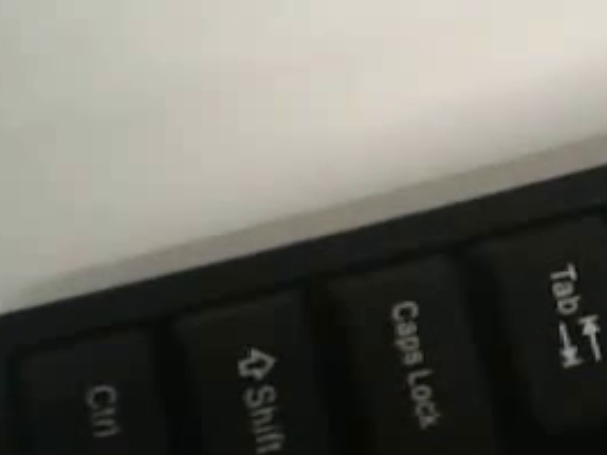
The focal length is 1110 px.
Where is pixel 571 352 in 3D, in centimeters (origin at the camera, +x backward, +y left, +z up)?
(-12.8, -3.1, -1.5)

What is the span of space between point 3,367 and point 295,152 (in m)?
0.047

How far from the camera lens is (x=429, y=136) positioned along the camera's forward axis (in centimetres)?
15.4

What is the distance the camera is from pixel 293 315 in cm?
13.6

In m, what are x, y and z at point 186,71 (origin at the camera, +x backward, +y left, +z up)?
(-0.162, 0.016, 0.022)

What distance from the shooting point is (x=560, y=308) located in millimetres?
129

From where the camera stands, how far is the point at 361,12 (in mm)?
160

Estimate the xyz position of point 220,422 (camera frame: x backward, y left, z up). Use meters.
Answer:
(-0.134, 0.010, -0.023)

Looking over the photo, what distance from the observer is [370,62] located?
0.158m

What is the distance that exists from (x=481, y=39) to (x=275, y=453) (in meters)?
0.065

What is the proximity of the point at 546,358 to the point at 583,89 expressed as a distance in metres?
0.043

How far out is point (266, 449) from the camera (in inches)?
5.20

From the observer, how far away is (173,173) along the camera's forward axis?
15.8cm

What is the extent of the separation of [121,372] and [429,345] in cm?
3.7

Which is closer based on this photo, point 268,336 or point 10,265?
point 268,336

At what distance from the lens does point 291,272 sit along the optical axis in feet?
0.459

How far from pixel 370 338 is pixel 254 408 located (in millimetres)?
16

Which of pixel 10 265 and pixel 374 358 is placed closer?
pixel 374 358

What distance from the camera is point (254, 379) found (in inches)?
5.29

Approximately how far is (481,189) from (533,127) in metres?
0.011
